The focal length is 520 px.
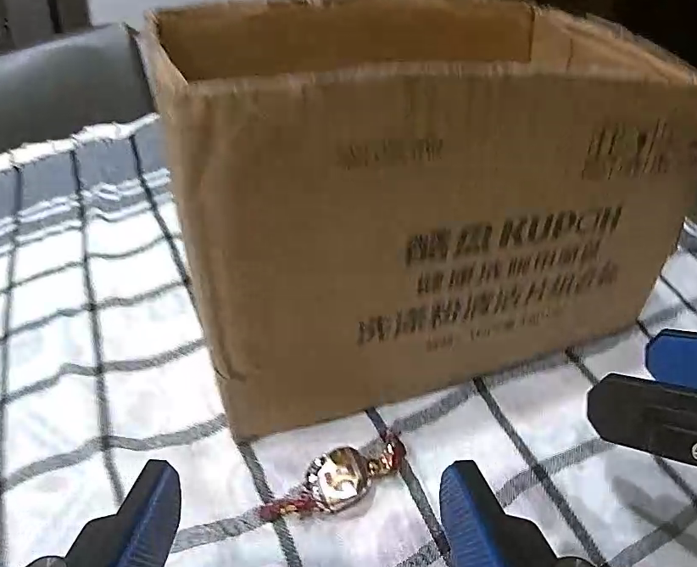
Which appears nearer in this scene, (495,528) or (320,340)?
(495,528)

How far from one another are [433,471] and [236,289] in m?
0.114

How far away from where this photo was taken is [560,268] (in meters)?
0.208

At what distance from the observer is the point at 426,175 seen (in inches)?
6.05

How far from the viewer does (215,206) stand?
0.447 ft

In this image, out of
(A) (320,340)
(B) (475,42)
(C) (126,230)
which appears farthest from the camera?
(C) (126,230)

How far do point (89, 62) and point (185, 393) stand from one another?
486 mm

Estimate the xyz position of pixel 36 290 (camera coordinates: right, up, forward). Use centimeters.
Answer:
(-19.9, -0.1, 29.2)

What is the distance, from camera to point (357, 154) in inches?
5.56

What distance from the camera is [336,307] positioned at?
0.579ft

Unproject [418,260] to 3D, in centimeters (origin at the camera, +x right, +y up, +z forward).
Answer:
(2.4, 0.8, 17.5)

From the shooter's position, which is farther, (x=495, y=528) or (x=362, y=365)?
(x=362, y=365)

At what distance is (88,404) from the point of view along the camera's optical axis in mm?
224

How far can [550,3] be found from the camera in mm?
2216

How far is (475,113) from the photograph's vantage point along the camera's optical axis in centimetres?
14.5

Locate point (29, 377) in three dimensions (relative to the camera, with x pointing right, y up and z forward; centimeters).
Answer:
(-16.8, -4.6, 23.5)

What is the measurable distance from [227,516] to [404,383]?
93 millimetres

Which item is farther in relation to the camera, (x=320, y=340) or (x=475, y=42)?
(x=475, y=42)

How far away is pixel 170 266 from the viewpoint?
1.019 ft

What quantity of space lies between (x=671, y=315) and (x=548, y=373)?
11.7 centimetres

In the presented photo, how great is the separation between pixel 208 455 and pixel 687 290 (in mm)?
321

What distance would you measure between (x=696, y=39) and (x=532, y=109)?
346.6 centimetres

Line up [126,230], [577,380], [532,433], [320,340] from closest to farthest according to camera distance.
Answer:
1. [320,340]
2. [532,433]
3. [577,380]
4. [126,230]
